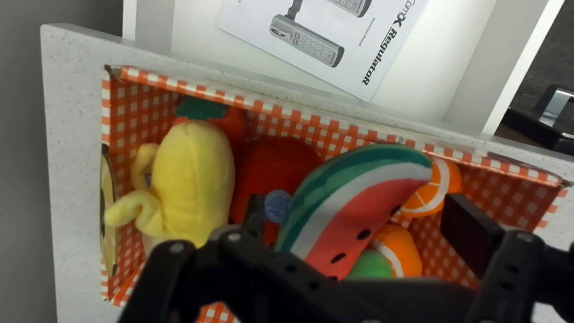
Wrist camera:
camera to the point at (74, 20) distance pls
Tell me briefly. The point at (74, 20) sits 40.8cm from the camera.
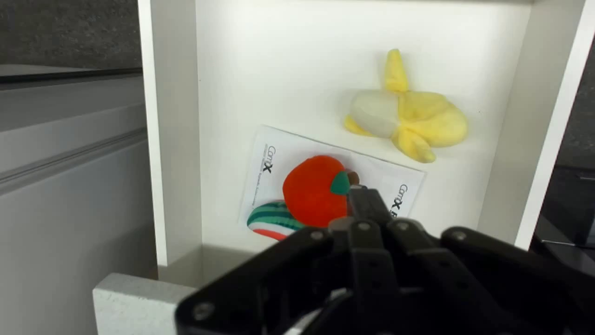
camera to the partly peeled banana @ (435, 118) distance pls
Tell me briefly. The partly peeled banana @ (435, 118) sits 34.2cm from the camera.
